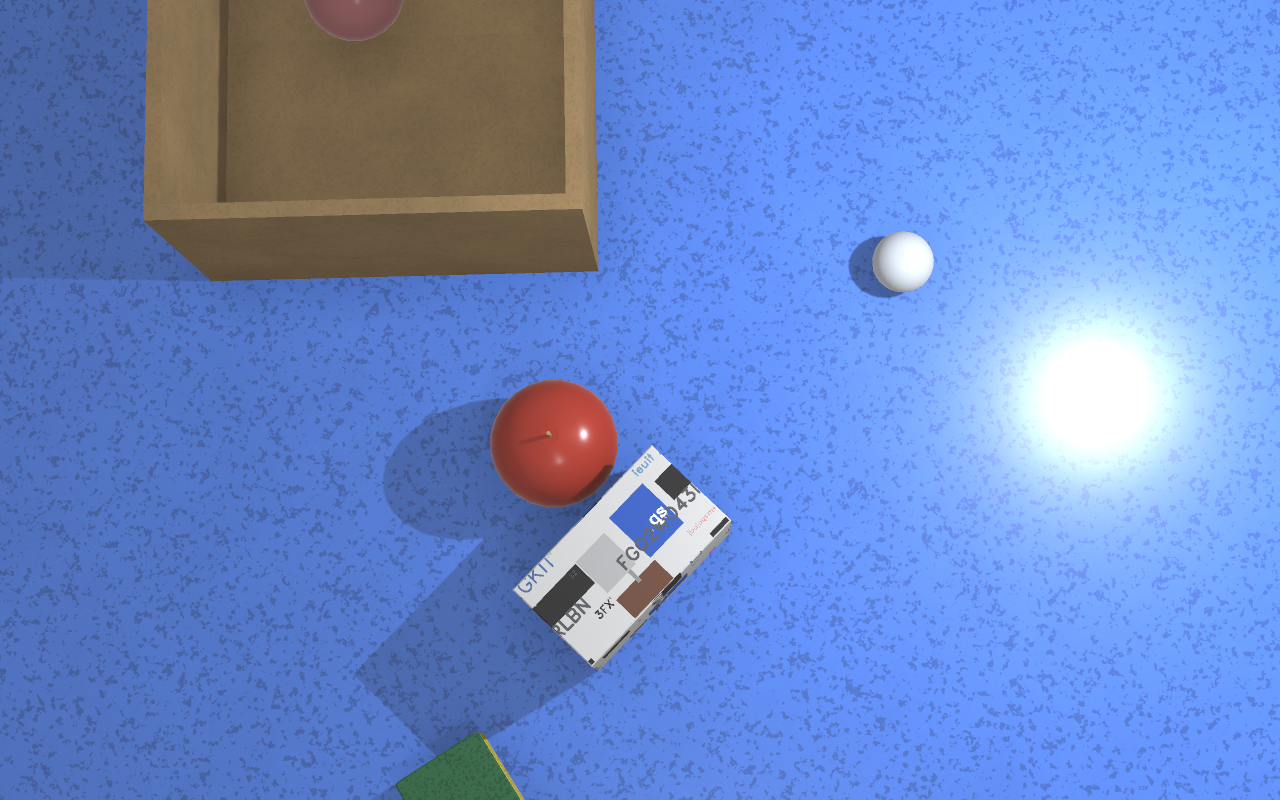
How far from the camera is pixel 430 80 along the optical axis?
1423mm

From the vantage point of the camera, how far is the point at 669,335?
139.2 centimetres

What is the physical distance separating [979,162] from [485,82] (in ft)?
1.104

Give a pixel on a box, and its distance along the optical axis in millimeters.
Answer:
(624,558), 1288 millimeters

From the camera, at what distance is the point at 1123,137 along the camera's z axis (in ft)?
4.600

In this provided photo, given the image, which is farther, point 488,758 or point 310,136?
point 310,136

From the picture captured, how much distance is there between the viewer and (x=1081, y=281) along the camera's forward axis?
138.8 cm

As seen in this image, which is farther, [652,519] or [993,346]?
[993,346]

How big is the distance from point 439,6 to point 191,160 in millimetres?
216

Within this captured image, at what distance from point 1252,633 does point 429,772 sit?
0.533 m

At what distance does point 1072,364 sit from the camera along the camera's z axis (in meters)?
1.380

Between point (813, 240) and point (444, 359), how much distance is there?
0.258 metres

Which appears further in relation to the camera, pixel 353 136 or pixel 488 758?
pixel 353 136

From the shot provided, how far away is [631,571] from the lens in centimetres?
128.6

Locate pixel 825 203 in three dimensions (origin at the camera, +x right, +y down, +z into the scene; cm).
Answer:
(12.4, -13.1, 140.2)

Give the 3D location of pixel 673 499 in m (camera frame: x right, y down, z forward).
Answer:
(0.021, 0.061, 1.292)

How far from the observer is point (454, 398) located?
1391mm

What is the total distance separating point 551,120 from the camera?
4.643 feet
